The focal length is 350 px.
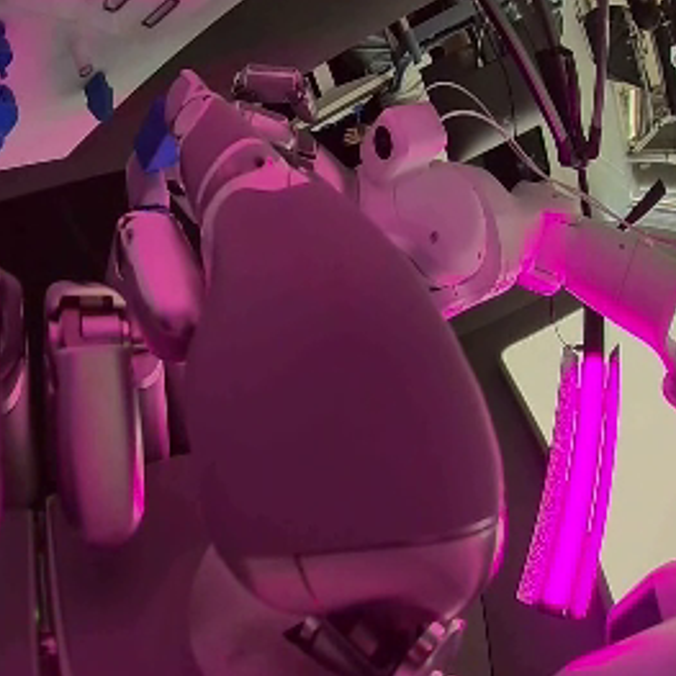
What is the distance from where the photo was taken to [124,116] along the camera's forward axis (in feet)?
0.860

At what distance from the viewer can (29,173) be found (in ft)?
0.763

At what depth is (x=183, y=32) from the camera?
0.587 feet

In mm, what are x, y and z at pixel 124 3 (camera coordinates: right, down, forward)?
(-96, -130, 110)

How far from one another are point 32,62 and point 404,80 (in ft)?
4.795

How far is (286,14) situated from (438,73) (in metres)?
1.197

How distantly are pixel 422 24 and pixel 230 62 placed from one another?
108.5 centimetres

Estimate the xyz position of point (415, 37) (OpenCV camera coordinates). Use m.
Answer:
(0.329, -0.805, 1.040)

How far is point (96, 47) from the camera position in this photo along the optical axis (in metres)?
0.133

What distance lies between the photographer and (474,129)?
4.161 ft

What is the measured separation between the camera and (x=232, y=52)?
282 millimetres

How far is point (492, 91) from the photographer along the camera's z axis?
1177 millimetres

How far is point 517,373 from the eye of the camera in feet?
7.460

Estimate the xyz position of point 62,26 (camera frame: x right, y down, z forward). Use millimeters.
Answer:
(-127, -120, 99)

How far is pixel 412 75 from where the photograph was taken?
1.275m
